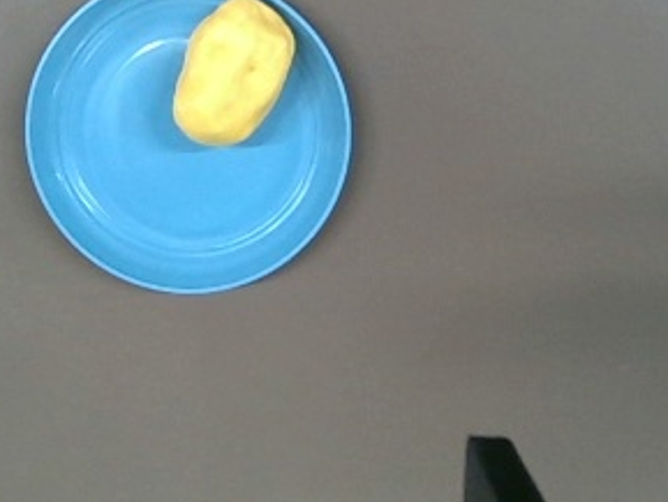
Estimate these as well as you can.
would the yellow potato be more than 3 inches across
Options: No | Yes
No
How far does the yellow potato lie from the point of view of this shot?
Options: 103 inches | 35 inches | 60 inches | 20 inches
20 inches
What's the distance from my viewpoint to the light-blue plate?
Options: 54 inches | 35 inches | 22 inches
22 inches
